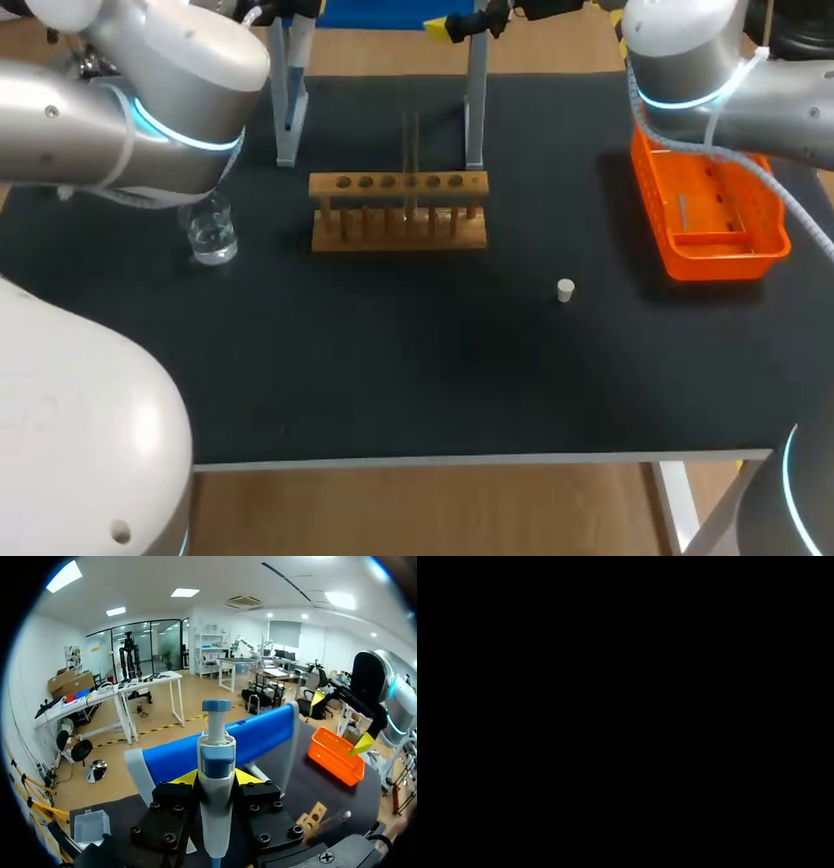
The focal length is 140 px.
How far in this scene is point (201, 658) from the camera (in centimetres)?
402.8

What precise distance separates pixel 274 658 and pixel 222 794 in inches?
234.55

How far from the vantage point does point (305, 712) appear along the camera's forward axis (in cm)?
142.0

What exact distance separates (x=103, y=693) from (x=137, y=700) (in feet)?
5.673

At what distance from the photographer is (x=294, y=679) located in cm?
430.4

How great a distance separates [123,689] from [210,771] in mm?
1567

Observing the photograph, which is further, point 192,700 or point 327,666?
point 327,666

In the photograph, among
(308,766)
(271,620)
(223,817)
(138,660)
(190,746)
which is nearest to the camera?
(223,817)

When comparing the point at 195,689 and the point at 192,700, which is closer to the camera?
the point at 192,700

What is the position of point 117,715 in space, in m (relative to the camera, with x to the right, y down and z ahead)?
(-1.912, -0.058, 2.223)

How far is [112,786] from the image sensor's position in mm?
1006

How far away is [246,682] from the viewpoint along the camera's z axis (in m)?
3.676

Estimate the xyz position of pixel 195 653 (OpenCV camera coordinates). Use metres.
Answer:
(-0.663, -2.231, 4.308)

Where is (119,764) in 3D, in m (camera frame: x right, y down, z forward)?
(-1.136, 0.542, 1.278)

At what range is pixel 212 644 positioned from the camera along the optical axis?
14.148 feet

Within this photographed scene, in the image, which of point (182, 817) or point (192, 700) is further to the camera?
point (192, 700)

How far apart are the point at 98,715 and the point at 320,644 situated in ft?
22.492

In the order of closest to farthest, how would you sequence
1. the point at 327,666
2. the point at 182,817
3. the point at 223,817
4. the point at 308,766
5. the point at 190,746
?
the point at 182,817
the point at 223,817
the point at 190,746
the point at 308,766
the point at 327,666

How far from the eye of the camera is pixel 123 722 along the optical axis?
1.412 m

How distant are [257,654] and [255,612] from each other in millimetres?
2881

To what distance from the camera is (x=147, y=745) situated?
1602 millimetres

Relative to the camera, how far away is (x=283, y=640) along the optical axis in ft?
15.262

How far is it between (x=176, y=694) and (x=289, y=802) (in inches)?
117.79
